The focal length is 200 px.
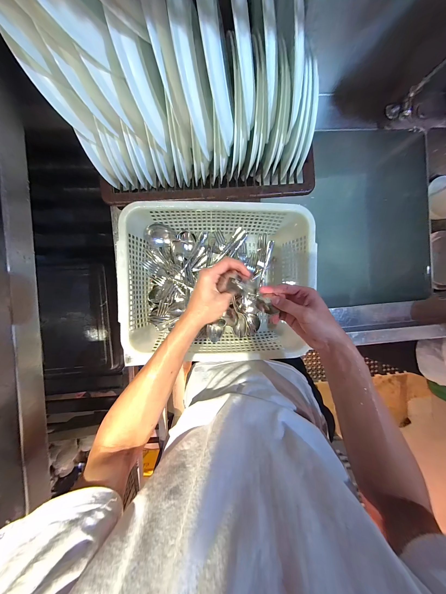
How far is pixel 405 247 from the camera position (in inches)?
26.31

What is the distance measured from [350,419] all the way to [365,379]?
64mm

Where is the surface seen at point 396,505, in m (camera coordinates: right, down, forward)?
(0.220, 0.264, 0.258)

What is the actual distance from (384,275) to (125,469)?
886 mm

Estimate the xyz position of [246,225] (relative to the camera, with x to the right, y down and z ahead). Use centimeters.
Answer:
(6.0, -18.4, 52.3)

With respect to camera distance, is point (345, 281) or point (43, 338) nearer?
point (43, 338)

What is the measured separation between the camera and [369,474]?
0.917 feet

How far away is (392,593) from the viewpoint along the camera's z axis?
0.512 feet

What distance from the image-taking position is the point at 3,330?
26.8cm

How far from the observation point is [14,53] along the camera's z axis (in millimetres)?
264

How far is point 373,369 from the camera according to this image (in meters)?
1.481

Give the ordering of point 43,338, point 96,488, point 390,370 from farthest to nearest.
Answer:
1. point 390,370
2. point 43,338
3. point 96,488

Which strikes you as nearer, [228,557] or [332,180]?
[228,557]

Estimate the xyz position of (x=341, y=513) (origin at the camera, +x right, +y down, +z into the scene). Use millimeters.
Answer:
(121, 223, 208)

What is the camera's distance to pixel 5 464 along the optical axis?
283 millimetres

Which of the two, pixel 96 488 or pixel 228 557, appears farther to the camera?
pixel 96 488

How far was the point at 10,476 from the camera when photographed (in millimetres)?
285

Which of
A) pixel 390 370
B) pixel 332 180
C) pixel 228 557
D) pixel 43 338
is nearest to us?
pixel 228 557

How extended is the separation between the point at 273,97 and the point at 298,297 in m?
0.358

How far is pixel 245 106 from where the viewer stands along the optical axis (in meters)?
0.340

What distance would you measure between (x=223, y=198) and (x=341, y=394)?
443 millimetres

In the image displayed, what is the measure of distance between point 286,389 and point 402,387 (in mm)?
1627

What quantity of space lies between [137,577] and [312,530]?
15.7cm
